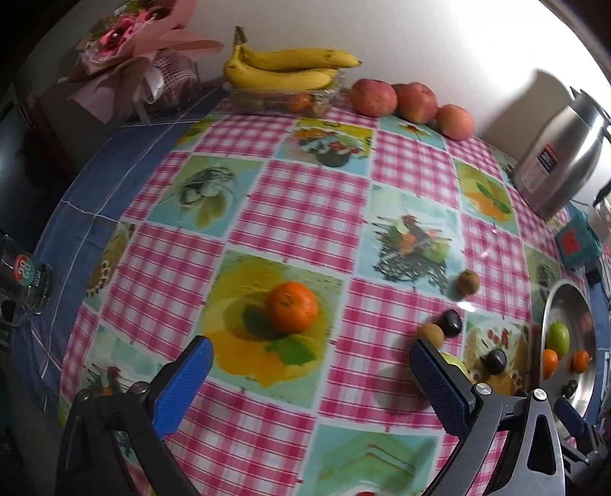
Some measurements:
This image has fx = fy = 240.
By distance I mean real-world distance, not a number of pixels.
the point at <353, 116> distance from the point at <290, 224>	24.0 centimetres.
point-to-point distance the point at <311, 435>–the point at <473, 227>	28.1 centimetres.
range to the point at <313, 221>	22.9 centimetres.
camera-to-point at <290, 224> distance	22.7 centimetres.
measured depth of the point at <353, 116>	33.6 centimetres.
